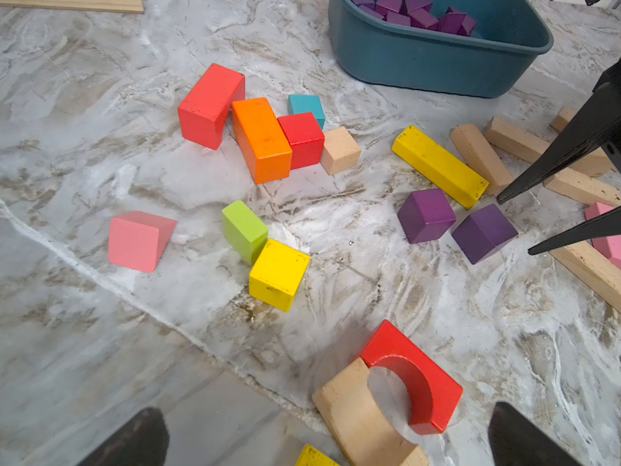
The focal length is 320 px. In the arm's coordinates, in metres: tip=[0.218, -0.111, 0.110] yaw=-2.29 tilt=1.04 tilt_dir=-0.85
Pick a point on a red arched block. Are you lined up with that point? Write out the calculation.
Red arched block: pixel (434, 392)
Where the gripper would land if it went straight down: (287, 437)
Error right in the picture ≈ 0.079 m
Error up in the picture ≈ 0.020 m
Picture right, in the arm's axes = (cos(yaw), sin(yaw)) = (cos(-2.29), sin(-2.29)) = (-0.659, -0.752)
Picture up, in the arm's axes = (-sin(yaw), cos(yaw)) = (0.752, -0.659)
Move = error right * picture right + error up * picture up = 0.079 * (-0.659, -0.752) + 0.020 * (0.752, -0.659) = (-0.037, -0.073) m
New position = tip + move = (0.218, -0.111) + (-0.037, -0.073) = (0.181, -0.184) m
Distance to move = sqrt((-0.037)^2 + (-0.073)^2) = 0.082 m
Lined up (within 0.02 m)? 0.082 >= 0.02, so no
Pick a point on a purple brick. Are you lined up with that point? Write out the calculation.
Purple brick: pixel (424, 216)
Where the gripper would land if it went straight down: (287, 437)
Error right in the picture ≈ 0.090 m
Error up in the picture ≈ 0.132 m
Picture right, in the arm's axes = (cos(yaw), sin(yaw)) = (cos(-2.29), sin(-2.29)) = (-0.659, -0.752)
Picture up, in the arm's axes = (-sin(yaw), cos(yaw)) = (0.752, -0.659)
Move = error right * picture right + error up * picture up = 0.090 * (-0.659, -0.752) + 0.132 * (0.752, -0.659) = (0.040, -0.155) m
New position = tip + move = (0.218, -0.111) + (0.040, -0.155) = (0.258, -0.266) m
Distance to move = sqrt(0.040^2 + (-0.155)^2) = 0.160 m
Lined up (within 0.02 m)? 0.160 >= 0.02, so no
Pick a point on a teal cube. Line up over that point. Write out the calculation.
Teal cube: pixel (303, 104)
Where the gripper would land if it went straight down: (287, 437)
Error right in the picture ≈ -0.004 m
Error up in the picture ≈ 0.245 m
Picture right, in the arm's axes = (cos(yaw), sin(yaw)) = (cos(-2.29), sin(-2.29)) = (-0.659, -0.752)
Picture up, in the arm's axes = (-sin(yaw), cos(yaw)) = (0.752, -0.659)
Move = error right * picture right + error up * picture up = -0.004 * (-0.659, -0.752) + 0.245 * (0.752, -0.659) = (0.187, -0.158) m
New position = tip + move = (0.218, -0.111) + (0.187, -0.158) = (0.405, -0.269) m
Distance to move = sqrt(0.187^2 + (-0.158)^2) = 0.245 m
Lined up to begin with (within 0.02 m)? 0.245 >= 0.02, so no
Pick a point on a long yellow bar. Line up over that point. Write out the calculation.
Long yellow bar: pixel (415, 148)
Where the gripper would land if it went straight down: (287, 437)
Error right in the picture ≈ 0.101 m
Error up in the picture ≈ 0.215 m
Picture right, in the arm's axes = (cos(yaw), sin(yaw)) = (cos(-2.29), sin(-2.29)) = (-0.659, -0.752)
Picture up, in the arm's axes = (-sin(yaw), cos(yaw)) = (0.752, -0.659)
Move = error right * picture right + error up * picture up = 0.101 * (-0.659, -0.752) + 0.215 * (0.752, -0.659) = (0.095, -0.218) m
New position = tip + move = (0.218, -0.111) + (0.095, -0.218) = (0.313, -0.329) m
Distance to move = sqrt(0.095^2 + (-0.218)^2) = 0.238 m
Lined up to begin with (within 0.02 m)? 0.238 >= 0.02, so no
